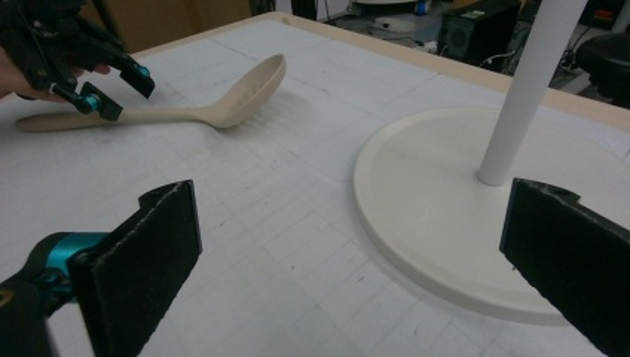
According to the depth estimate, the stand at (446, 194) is 23 cm from the camera.
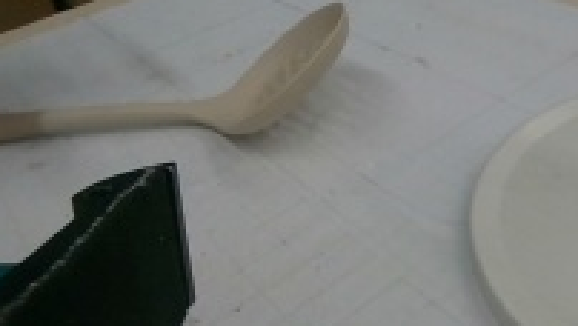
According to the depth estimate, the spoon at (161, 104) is 43 cm from the camera.
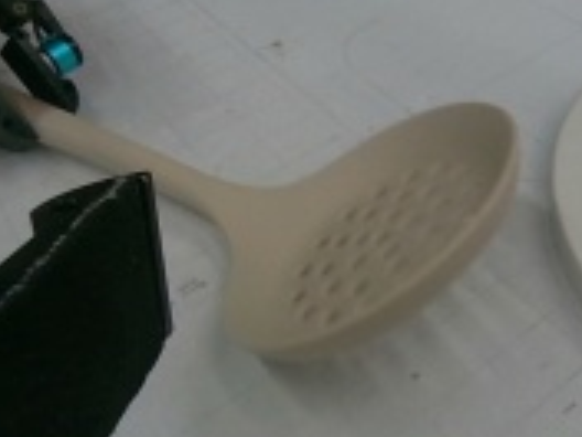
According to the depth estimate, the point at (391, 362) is 22 cm from the camera.
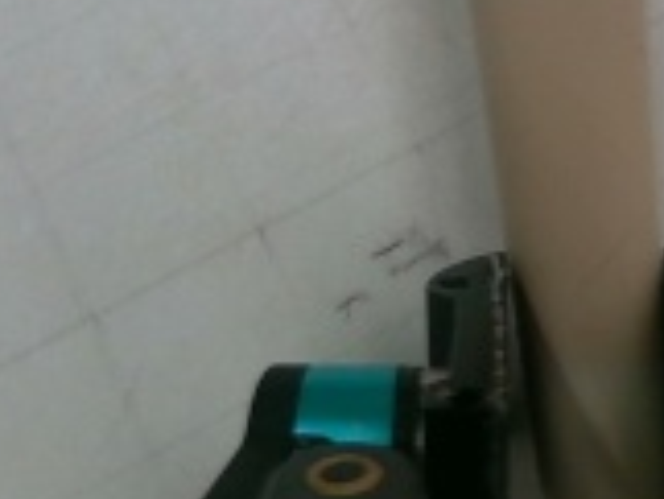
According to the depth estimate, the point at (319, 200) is 12 cm from the camera.
